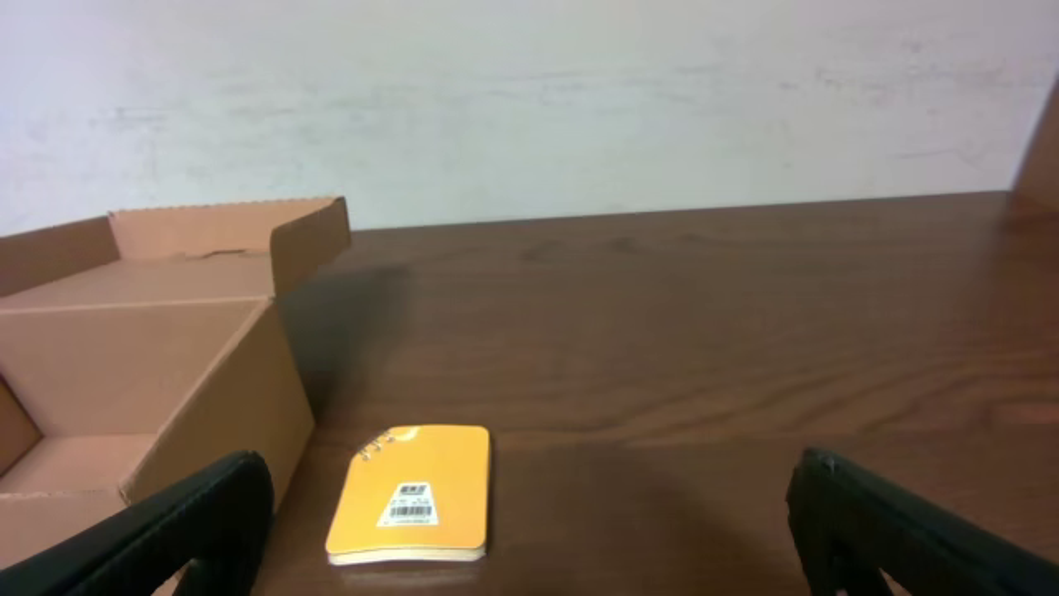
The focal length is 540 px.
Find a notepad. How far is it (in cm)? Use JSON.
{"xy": [414, 502], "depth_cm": 28.1}
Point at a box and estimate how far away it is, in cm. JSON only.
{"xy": [149, 373], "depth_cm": 32.6}
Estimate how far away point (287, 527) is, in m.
0.288
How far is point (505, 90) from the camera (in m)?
0.540
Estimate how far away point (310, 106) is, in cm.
54.3
